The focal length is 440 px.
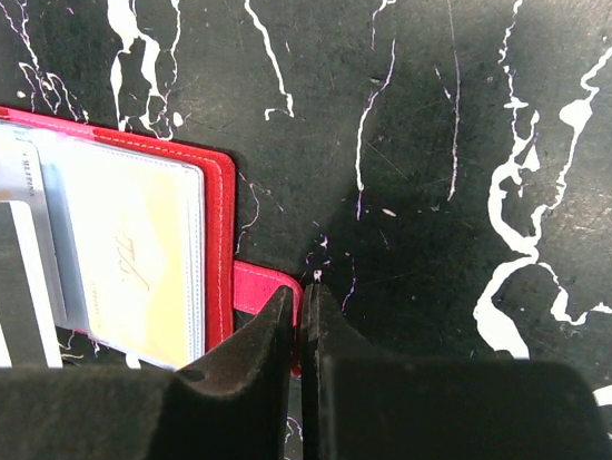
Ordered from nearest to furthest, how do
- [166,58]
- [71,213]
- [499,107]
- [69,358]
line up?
[499,107] → [166,58] → [71,213] → [69,358]

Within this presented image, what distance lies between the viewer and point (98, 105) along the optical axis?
6.48 inches

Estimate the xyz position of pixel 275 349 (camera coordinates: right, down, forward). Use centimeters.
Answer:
(-0.6, 2.4, 8.9)

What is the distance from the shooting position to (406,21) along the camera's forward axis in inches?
4.61

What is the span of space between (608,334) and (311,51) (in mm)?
124

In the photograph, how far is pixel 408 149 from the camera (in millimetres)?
129

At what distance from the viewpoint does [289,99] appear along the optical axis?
13.7 cm

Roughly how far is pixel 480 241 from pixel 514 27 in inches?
2.33

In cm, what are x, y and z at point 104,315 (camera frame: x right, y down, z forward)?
(-8.9, 3.8, 19.4)

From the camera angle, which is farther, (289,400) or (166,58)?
(289,400)

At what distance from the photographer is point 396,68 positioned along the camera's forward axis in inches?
4.82

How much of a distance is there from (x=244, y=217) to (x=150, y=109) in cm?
5.0

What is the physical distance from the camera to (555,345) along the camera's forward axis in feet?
0.442

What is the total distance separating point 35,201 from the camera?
18.2 cm

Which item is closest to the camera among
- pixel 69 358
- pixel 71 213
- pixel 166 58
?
pixel 166 58

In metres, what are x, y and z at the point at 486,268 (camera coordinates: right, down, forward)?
(0.057, 0.012, 0.134)

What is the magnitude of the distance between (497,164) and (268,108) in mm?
72

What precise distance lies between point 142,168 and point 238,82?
0.152ft

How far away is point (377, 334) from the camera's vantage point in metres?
0.158

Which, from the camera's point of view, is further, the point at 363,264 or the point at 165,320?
the point at 165,320

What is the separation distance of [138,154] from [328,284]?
0.081 m

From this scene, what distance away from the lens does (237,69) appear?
14.0 cm

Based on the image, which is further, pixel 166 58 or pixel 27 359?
pixel 27 359
